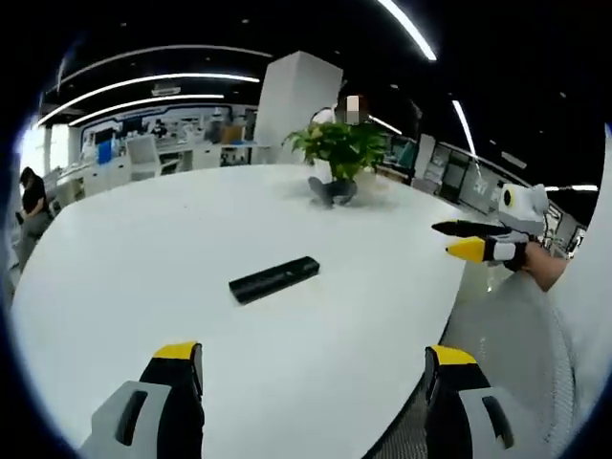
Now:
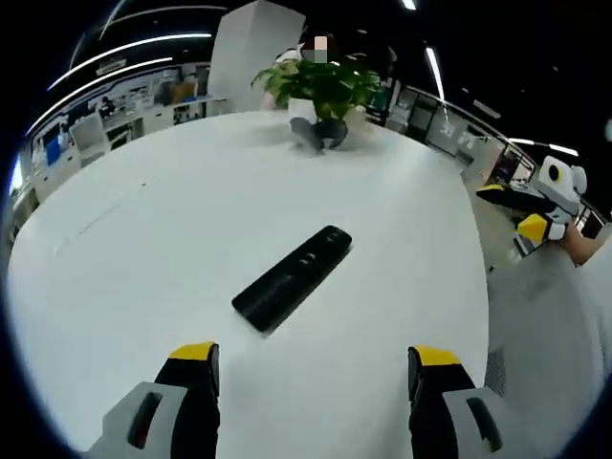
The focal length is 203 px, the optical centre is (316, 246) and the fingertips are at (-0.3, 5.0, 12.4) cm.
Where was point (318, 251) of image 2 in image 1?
[295, 271]
